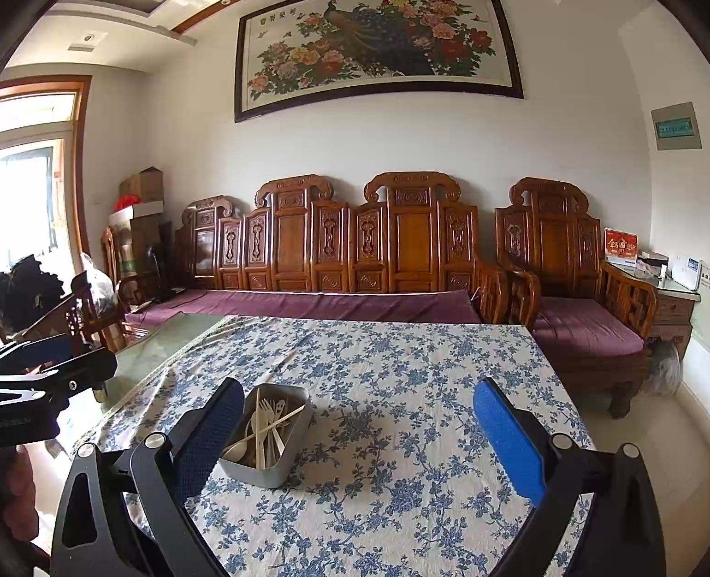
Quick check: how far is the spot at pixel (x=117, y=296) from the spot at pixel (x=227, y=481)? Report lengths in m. 1.779 m
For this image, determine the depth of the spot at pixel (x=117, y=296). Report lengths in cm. 141.8 cm
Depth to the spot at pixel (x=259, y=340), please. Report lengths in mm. 834 mm
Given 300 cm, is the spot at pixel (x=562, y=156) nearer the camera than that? yes
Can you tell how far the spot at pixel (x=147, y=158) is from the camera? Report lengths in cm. 184.5 cm
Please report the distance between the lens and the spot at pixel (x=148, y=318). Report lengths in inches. 52.4 in
